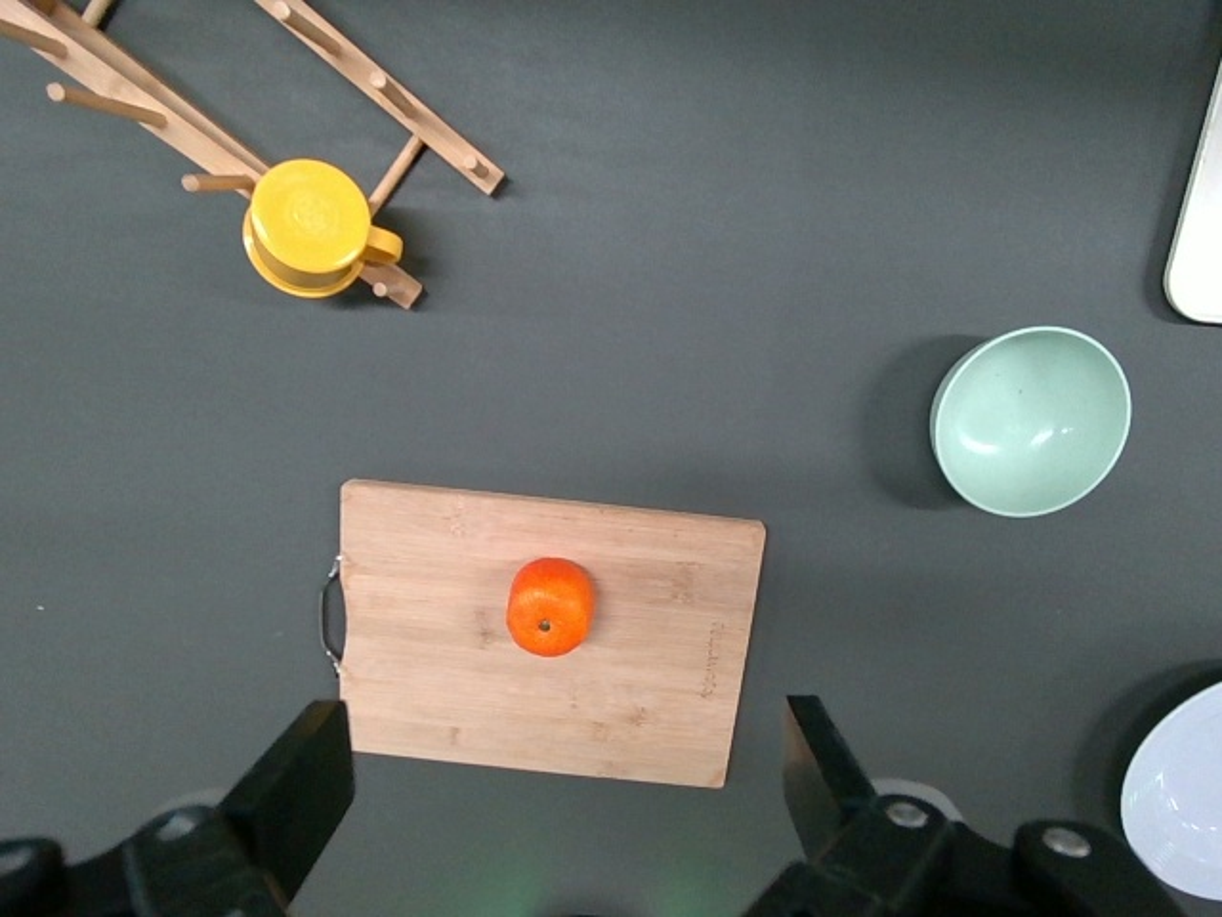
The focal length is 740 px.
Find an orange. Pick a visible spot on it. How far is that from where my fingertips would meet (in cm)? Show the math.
Where the fingertips would meet: pixel (570, 746), depth ≈ 16.4 cm
Orange: pixel (550, 606), depth ≈ 53.3 cm
Forward = object depth − fingertip depth = 53.3 − 16.4 = 36.9 cm
Right of the fingertips ≈ -3.7 cm
Down from the fingertips ≈ 3.8 cm
Total distance = √(forward² + right² + down²) = √(36.9² + (-3.7)² + 3.8²) = 37.3 cm
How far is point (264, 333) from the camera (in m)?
0.557
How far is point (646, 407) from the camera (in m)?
0.566
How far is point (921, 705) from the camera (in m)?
0.623
